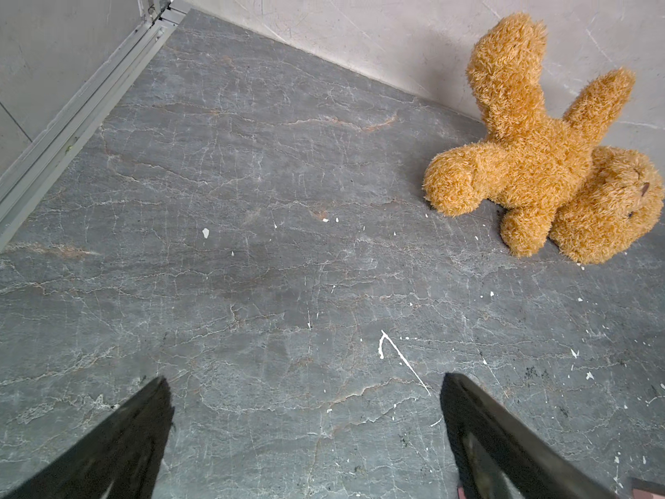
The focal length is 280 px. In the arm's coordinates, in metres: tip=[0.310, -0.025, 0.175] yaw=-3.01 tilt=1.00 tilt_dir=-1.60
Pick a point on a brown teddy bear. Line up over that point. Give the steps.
Brown teddy bear: at (527, 169)
Where the gripper would land: (264, 401)
Error right in the image: about 0.292 m
Error up in the image: about 0.229 m
Image right, in the arm's axes = (cos(yaw), sin(yaw)) = (cos(-3.01), sin(-3.01)) = (-0.991, -0.131)
Image up, in the arm's axes = (-sin(yaw), cos(yaw)) = (0.131, -0.991)
Move = error right * image right + error up * image up = 0.292 * (-0.991, -0.131) + 0.229 * (0.131, -0.991) = (-0.259, -0.265) m
New position = tip + move = (0.310, -0.025) + (-0.259, -0.265) = (0.051, -0.290) m
Distance to move = sqrt((-0.259)^2 + (-0.265)^2) = 0.371 m
Lined up to begin with (within 0.02 m)? 0.371 >= 0.02, so no
